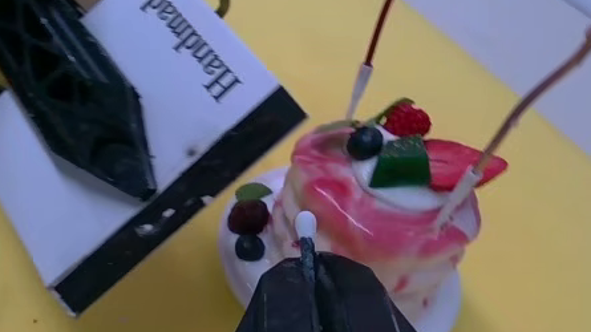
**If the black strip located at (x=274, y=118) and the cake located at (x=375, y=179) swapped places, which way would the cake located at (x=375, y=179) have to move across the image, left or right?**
Left.

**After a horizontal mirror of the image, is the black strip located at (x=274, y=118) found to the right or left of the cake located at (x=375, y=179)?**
Right.

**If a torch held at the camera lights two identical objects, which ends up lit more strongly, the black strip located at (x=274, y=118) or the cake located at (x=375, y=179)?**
The black strip.

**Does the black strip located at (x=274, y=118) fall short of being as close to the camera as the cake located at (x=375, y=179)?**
No.

